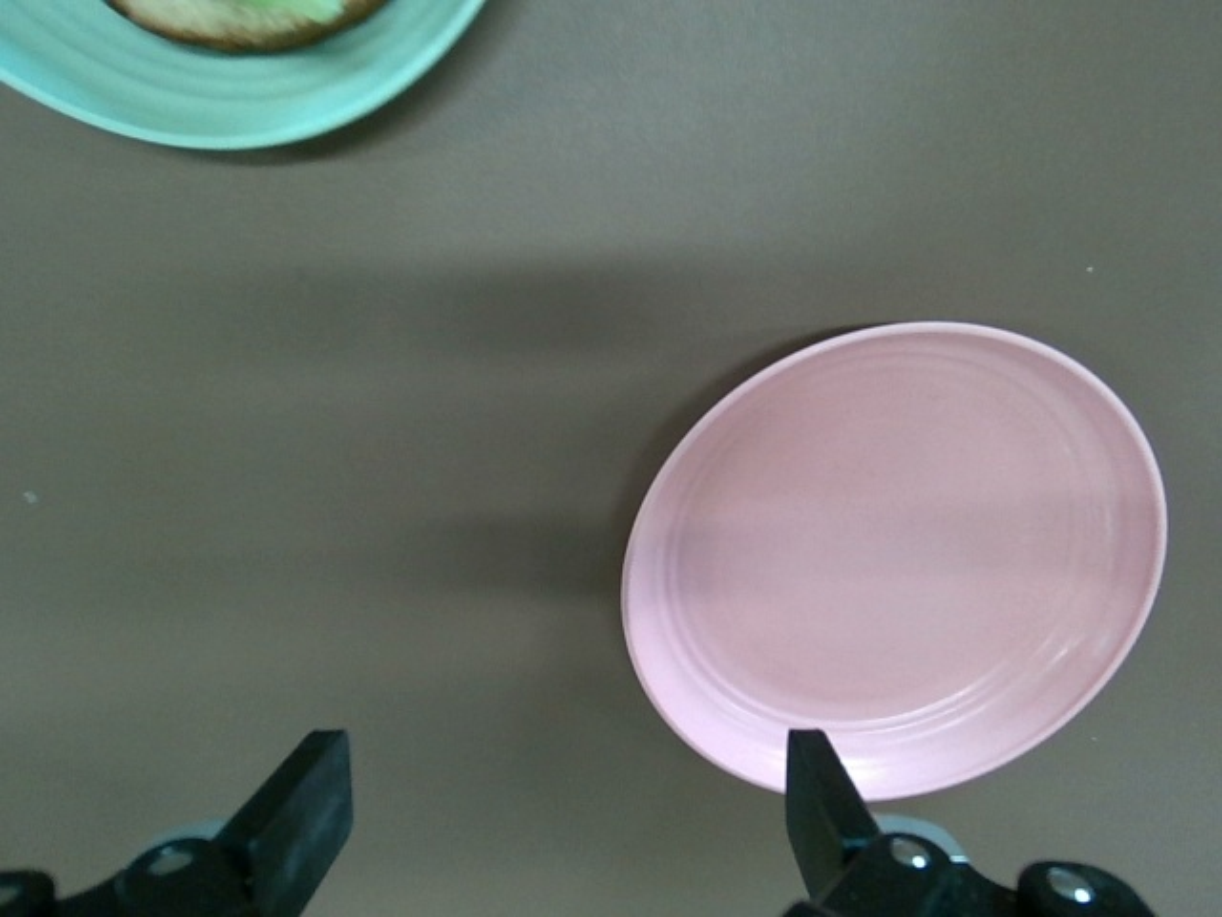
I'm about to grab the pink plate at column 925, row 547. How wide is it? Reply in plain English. Measured across, the pink plate at column 925, row 547 comes to 20.0 centimetres.
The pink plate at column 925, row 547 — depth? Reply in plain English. The distance from the camera to the pink plate at column 925, row 547 comes out to 29.2 centimetres.
